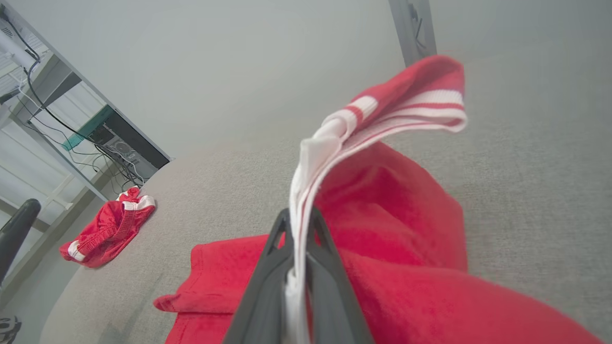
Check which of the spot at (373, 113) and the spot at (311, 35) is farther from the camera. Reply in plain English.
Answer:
Looking at the spot at (373, 113) and the spot at (311, 35), the one further back is the spot at (311, 35).
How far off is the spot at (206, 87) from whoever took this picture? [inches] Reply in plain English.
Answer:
Measured from the camera, the spot at (206, 87) is 31.5 inches away.
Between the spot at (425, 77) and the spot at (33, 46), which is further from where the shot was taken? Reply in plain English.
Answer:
Of the spot at (33, 46) and the spot at (425, 77), the one sitting further away is the spot at (33, 46).
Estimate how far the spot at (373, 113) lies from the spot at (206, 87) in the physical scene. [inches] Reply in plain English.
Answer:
The segment joining the spot at (206, 87) and the spot at (373, 113) has a length of 32.0 inches.
